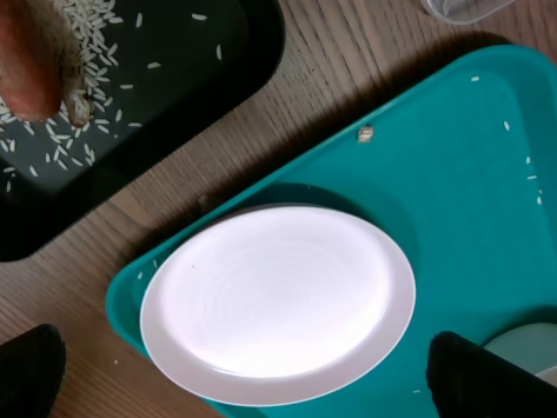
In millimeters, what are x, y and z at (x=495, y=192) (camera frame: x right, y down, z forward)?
(142, -11, 262)

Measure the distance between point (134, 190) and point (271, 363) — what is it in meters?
0.180

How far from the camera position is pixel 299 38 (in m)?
0.195

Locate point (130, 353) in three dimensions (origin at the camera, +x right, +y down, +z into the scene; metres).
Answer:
(-0.114, 0.112, 0.285)

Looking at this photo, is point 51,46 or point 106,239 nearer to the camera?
point 51,46

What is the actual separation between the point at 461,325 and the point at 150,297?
25.3cm

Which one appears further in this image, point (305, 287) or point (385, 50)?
point (305, 287)

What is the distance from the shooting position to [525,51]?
8.02 inches

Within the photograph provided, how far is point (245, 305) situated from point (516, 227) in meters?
0.199

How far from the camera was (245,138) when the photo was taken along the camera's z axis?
216 mm

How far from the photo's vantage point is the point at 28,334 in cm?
7.9

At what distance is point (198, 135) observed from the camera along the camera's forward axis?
211 mm

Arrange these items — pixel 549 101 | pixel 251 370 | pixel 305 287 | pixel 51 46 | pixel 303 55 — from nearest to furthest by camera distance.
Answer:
pixel 51 46, pixel 303 55, pixel 549 101, pixel 305 287, pixel 251 370

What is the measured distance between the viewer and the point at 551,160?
0.248 m

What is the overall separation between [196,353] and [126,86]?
0.651 feet

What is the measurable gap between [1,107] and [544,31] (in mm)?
286

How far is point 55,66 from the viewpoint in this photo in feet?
0.544

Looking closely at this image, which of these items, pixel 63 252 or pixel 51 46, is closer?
pixel 51 46

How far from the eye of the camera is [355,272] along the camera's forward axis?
0.899 ft

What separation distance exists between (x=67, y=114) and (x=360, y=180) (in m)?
0.169

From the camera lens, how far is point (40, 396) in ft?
0.264

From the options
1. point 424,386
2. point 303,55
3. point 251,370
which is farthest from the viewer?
point 424,386

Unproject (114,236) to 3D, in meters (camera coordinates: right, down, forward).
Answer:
(-0.103, 0.017, 0.232)
